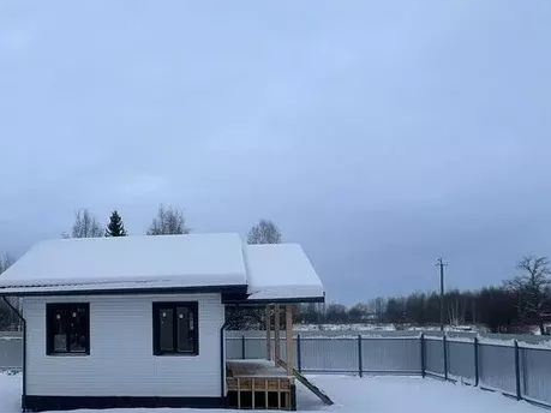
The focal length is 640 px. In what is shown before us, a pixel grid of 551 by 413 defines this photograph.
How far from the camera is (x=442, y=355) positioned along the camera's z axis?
20100 mm

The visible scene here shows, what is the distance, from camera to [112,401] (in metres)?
13.0

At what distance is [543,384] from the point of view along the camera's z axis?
43.5 ft

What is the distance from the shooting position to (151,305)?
13261mm

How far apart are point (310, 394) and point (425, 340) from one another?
20.0 feet

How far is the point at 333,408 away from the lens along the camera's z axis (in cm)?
1356

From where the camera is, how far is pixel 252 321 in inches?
1467

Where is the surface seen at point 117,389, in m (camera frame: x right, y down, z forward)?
(-3.33, 3.88, 13.01)

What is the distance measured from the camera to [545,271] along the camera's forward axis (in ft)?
213

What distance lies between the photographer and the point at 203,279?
13006 mm

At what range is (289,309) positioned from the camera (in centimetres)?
1398

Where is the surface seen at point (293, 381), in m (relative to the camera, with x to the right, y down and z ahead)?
(0.38, 3.71, 13.57)

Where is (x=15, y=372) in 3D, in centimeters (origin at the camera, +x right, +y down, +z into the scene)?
(-978, 623, 2251)
